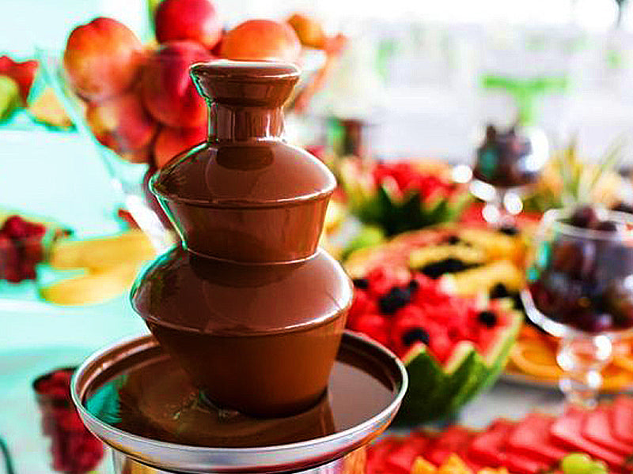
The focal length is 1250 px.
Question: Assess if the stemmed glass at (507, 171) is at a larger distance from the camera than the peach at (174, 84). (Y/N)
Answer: Y.

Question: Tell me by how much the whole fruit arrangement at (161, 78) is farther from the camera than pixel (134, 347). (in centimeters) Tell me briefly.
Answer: Roughly 18.0 cm.

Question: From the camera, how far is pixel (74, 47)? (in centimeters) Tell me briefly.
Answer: About 105.5 cm.

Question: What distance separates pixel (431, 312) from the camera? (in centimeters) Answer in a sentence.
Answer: I'd estimate 120.9 cm.

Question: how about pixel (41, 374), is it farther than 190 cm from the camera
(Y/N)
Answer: N.

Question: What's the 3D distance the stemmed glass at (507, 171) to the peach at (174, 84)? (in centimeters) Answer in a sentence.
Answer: I'd say 86.1 cm.

